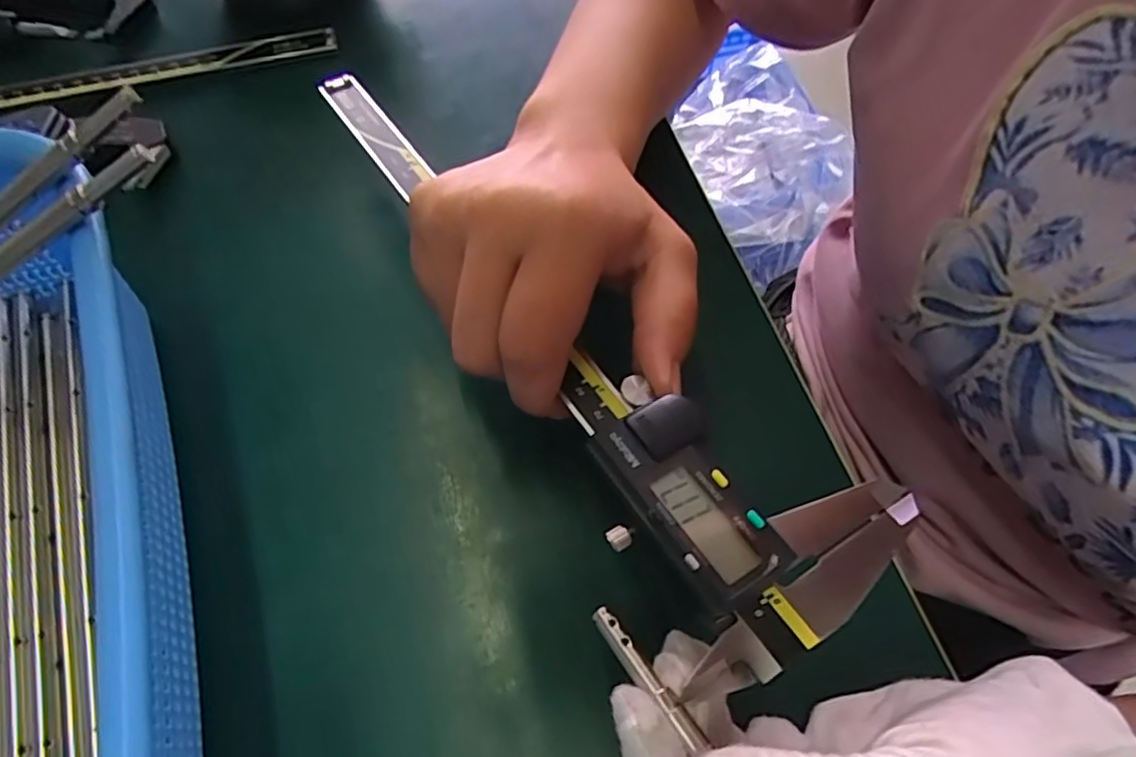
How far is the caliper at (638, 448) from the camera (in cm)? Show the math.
Edge pixels: (320, 88), (909, 528)
Physical size ≈ 25.2 cm
Size in pixels = √((909 − 320)² + (528 − 88)²) = 735 px
Focal length ≈ 620 px
Distance from the camera = focal length × physical size ÷ size in pixels = 620 × 25.2 ÷ 735 = 21.3 cm
